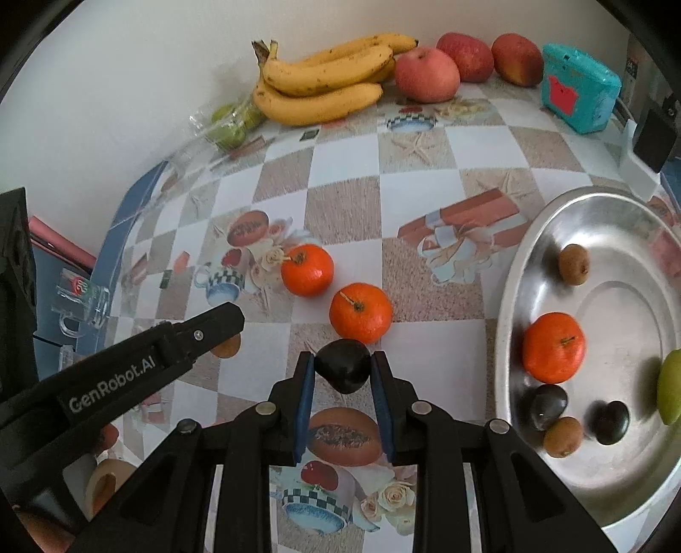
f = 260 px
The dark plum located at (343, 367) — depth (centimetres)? Maybe 11.5cm.
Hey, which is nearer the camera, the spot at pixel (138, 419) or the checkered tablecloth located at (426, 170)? The checkered tablecloth located at (426, 170) is closest.
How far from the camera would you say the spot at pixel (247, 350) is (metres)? Roughly 0.193m.
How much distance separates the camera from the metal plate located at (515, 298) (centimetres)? Somewhere near 11.0cm.
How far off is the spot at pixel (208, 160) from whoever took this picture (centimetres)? That's 34.2cm.
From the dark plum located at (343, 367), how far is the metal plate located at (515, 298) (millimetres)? The distance is about 93mm.
